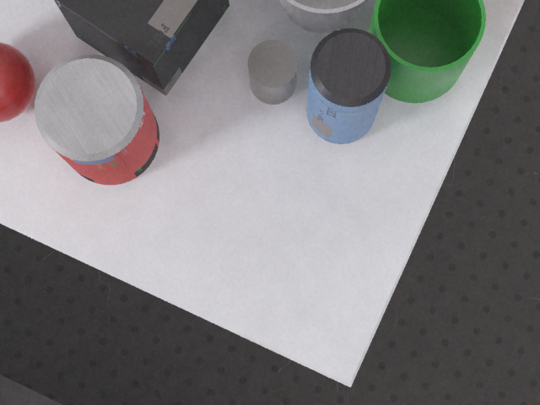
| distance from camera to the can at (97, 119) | 770 mm |
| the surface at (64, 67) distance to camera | 775 mm |
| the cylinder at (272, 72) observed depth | 832 mm |
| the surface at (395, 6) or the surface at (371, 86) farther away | the surface at (395, 6) |
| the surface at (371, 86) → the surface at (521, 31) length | 946 mm |
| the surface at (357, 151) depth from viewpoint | 877 mm |
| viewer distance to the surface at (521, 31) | 1631 mm |
